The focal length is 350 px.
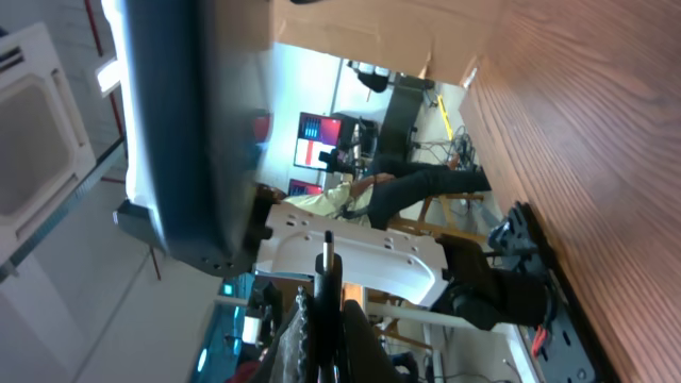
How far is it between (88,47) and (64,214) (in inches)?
65.82

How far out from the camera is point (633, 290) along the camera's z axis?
1.053ft

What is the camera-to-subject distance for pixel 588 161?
403 mm

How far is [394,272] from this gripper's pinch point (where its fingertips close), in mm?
274

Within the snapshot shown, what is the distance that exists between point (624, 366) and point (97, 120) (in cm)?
459.4

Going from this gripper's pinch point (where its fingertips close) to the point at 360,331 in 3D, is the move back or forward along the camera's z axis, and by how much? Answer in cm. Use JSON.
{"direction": "back", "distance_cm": 2.2}

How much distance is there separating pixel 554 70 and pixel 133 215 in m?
0.569

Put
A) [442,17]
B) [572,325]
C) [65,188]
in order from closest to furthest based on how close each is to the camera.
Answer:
[572,325]
[442,17]
[65,188]

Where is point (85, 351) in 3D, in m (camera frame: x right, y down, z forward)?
(-2.970, 1.906, 4.029)

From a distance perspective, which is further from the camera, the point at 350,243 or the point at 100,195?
the point at 100,195

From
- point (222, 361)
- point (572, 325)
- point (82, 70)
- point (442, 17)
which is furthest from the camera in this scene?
point (222, 361)

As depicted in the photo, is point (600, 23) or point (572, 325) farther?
point (600, 23)

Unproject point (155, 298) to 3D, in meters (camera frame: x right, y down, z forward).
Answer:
(-2.581, 1.542, 4.873)

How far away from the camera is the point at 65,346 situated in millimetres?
3723

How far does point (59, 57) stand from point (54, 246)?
6.082ft

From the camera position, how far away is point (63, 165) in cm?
313.8

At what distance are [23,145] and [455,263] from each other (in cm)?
360.0

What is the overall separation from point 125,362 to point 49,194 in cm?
250.9

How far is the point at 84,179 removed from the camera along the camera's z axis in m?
3.405

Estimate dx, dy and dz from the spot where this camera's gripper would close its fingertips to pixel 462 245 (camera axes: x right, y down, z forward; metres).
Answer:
(0.147, 0.030, 0.310)

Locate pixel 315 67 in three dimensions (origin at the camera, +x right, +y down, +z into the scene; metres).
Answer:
(-0.268, -1.491, 4.200)

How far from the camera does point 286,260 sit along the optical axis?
0.336 meters

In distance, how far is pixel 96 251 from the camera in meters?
4.079

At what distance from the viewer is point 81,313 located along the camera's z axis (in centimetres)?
392.1

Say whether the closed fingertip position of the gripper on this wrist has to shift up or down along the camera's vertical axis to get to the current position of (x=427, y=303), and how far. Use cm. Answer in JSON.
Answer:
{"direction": "down", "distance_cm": 8.6}

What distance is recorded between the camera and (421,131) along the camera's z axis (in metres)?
4.137

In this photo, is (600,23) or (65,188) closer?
(600,23)
